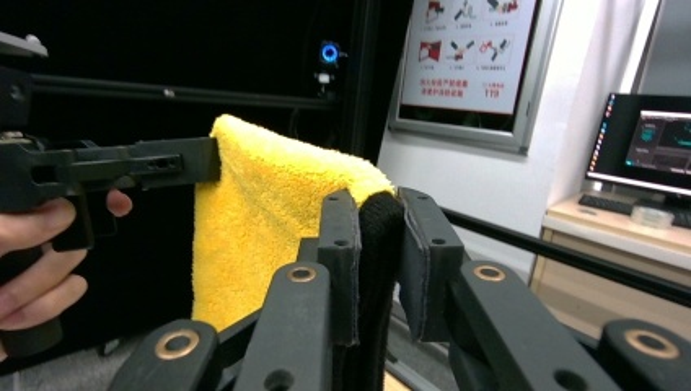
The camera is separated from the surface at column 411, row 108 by 5 ft.
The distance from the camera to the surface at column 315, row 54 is 5 ft.
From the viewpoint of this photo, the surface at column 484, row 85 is 4 ft away.
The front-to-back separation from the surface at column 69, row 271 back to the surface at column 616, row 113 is 4 ft.
